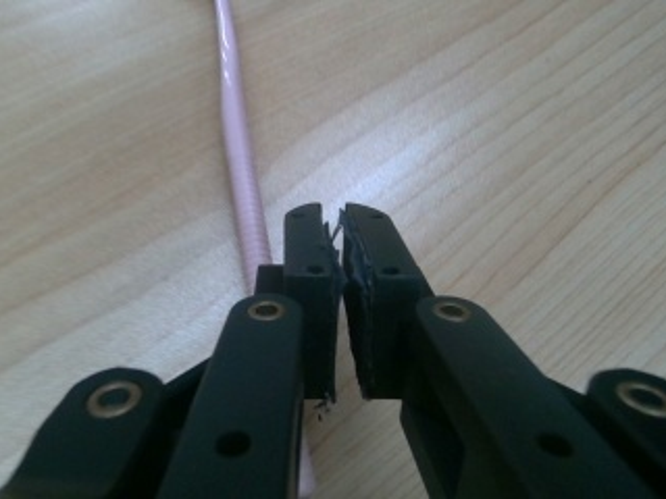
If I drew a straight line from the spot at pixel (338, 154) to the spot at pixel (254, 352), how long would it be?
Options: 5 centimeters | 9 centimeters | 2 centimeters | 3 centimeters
9 centimeters
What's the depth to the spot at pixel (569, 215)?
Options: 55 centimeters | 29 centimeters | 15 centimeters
15 centimeters
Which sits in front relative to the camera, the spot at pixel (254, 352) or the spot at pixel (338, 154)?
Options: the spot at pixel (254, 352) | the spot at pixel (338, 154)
the spot at pixel (254, 352)
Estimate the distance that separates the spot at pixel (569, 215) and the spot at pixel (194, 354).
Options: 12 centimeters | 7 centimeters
12 centimeters
